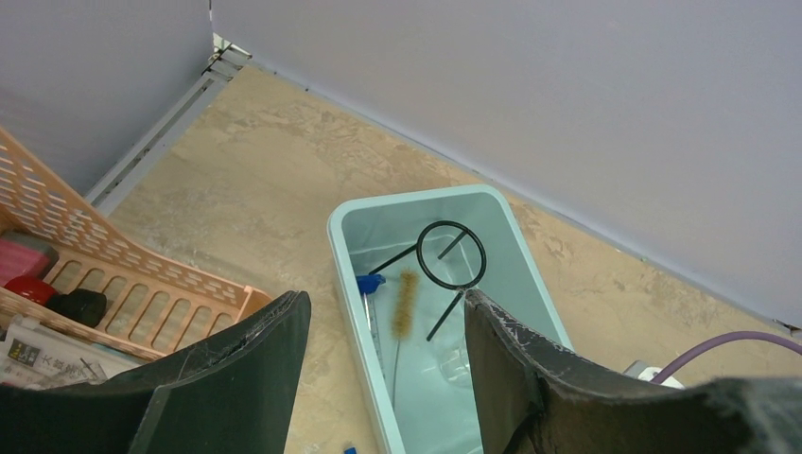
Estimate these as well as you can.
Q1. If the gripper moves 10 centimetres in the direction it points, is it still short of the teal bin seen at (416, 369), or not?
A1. Yes.

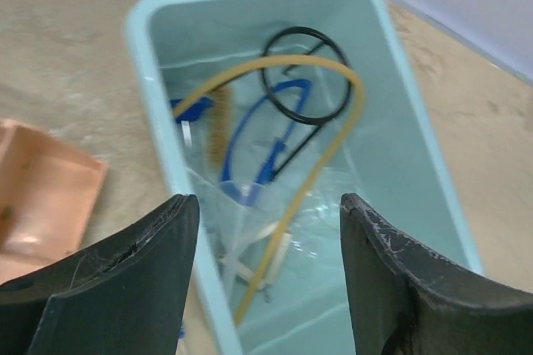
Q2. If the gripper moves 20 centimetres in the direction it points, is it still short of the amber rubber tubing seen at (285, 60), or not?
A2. No.

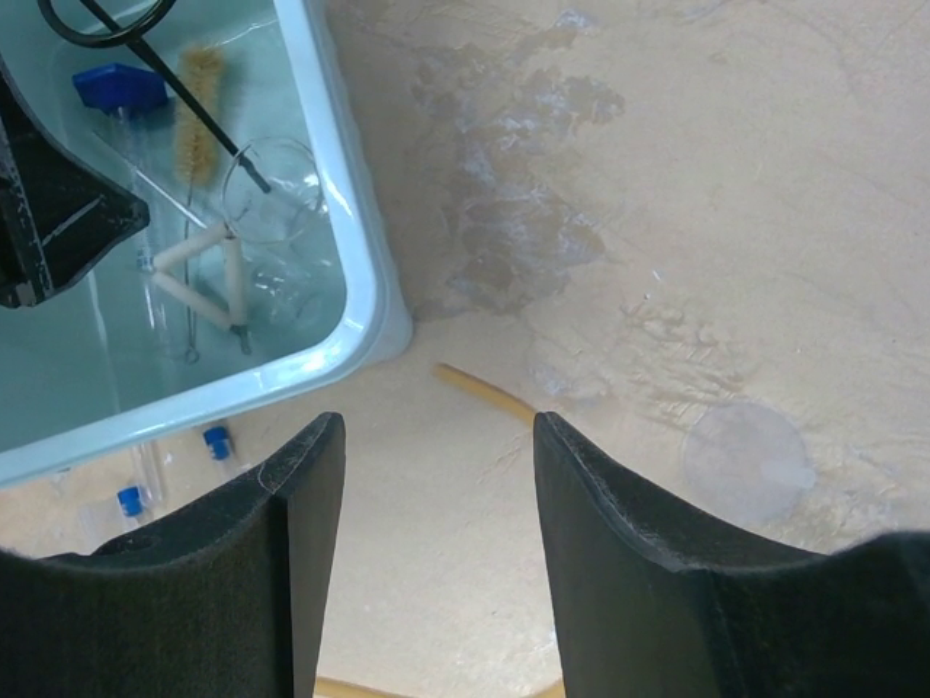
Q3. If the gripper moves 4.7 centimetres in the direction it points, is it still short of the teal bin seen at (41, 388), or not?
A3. Yes.

